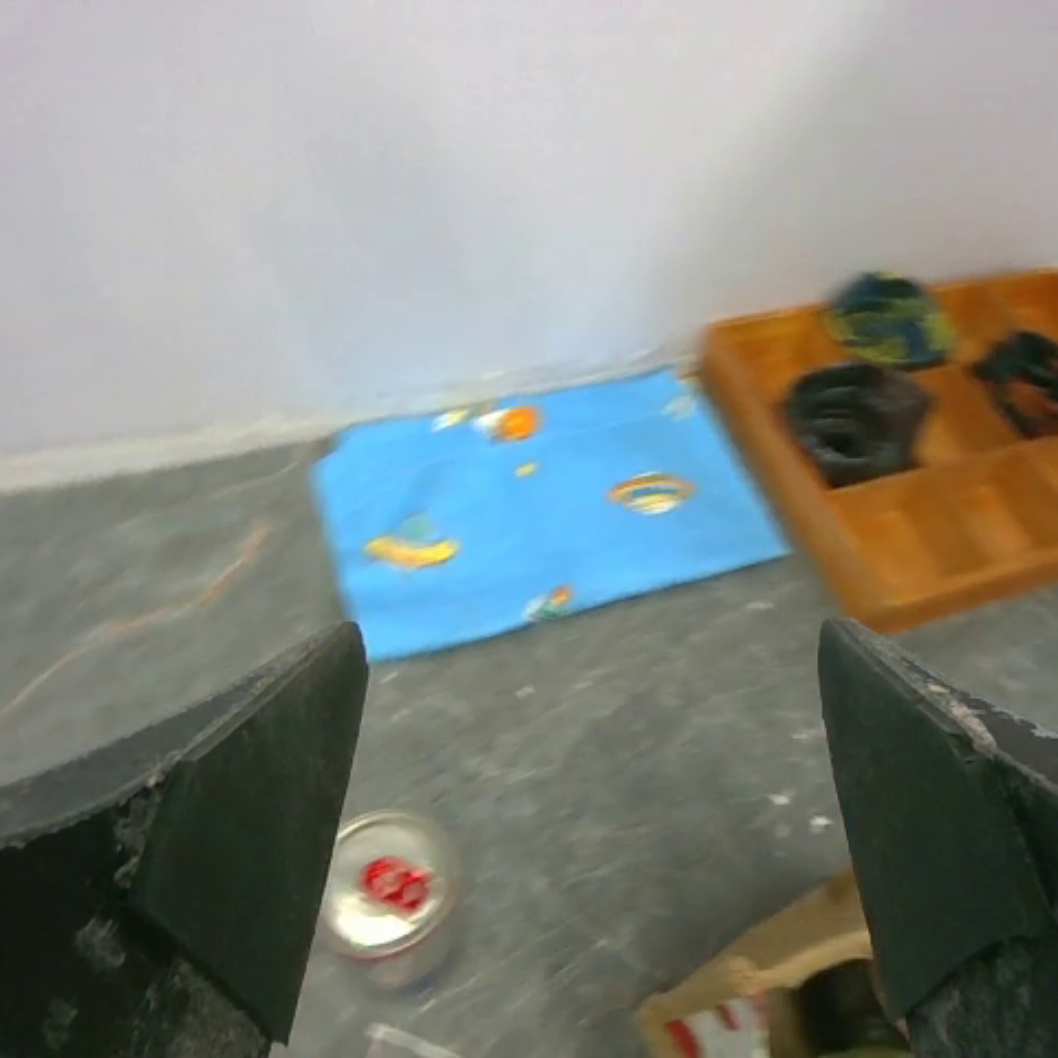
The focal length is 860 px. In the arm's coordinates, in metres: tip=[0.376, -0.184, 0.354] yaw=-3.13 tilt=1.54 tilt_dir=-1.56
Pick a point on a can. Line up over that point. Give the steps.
Can: at (391, 893)
Where the gripper would land: (515, 995)
Gap right in the image ≈ -0.052 m
Gap up in the image ≈ 0.012 m
Image right, in the arm's axes = (cos(yaw), sin(yaw)) = (cos(-3.13), sin(-3.13)) = (-1.000, -0.012)
Image up, in the arm's axes = (-sin(yaw), cos(yaw)) = (0.012, -1.000)
Move = gap right · image right + gap up · image up = -0.052 · (-1.000, -0.012) + 0.012 · (0.012, -1.000) = (0.052, -0.011) m
New position = tip + move = (0.376, -0.184) + (0.052, -0.011) = (0.428, -0.195) m
Distance to move = √(0.052² + (-0.011)²) = 0.053 m
Lined up already (within 0.02 m)? 0.053 ≥ 0.02, so no
